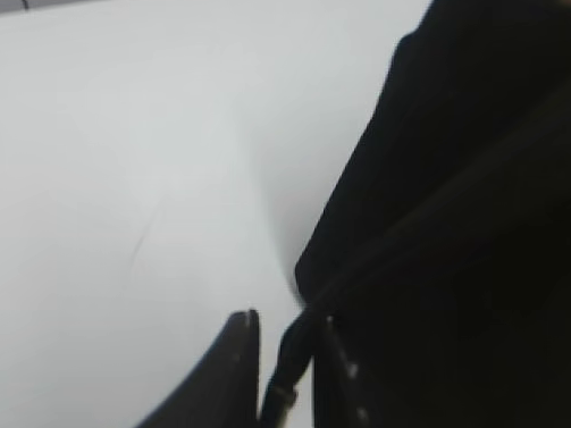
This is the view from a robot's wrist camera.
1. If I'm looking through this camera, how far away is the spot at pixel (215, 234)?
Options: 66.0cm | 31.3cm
31.3cm
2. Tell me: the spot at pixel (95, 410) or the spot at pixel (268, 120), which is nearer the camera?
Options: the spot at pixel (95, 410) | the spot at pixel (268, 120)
the spot at pixel (95, 410)
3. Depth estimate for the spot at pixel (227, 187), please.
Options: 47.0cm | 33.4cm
33.4cm
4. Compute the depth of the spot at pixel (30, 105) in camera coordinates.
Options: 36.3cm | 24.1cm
36.3cm
